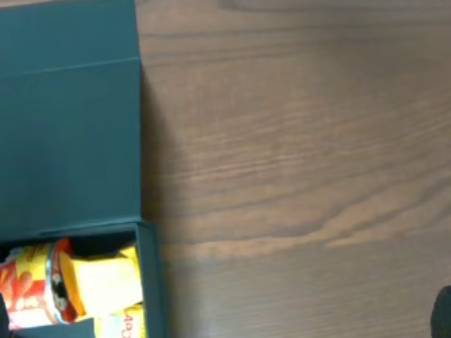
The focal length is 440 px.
Q1. If the camera image were accidentally flipped horizontally once, which side of the gripper would the lid be on, right or left?
A1. right

Q2. A crop window starts centred on the image; to move it farther from the lid, should it slide left or right?
A2. right

Q3. Would a line sliding down from the top of the photo reach the yellow chocolate packet at (119, 327) before the lid?
A3. no

Q4. If the photo is revealed on screen with a downward wipe, which of the yellow chocolate packet at (119, 327) or the lid shows up first?
A4. the lid

